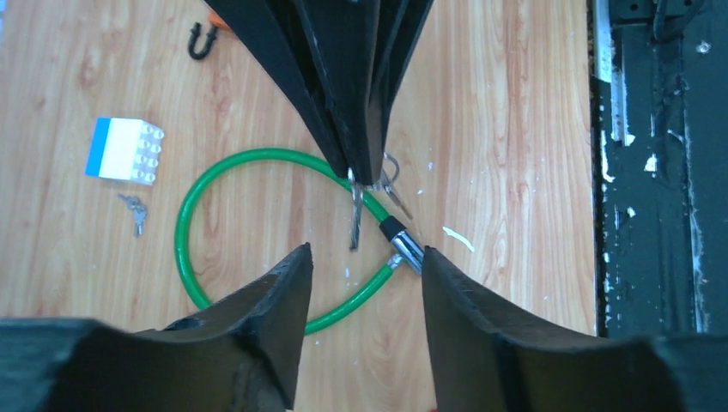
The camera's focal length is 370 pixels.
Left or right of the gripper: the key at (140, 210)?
Left.
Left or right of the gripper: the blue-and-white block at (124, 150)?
Left.
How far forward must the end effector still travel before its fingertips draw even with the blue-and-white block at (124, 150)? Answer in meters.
~0.205 m.
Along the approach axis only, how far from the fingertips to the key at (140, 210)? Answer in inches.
~6.7 in.
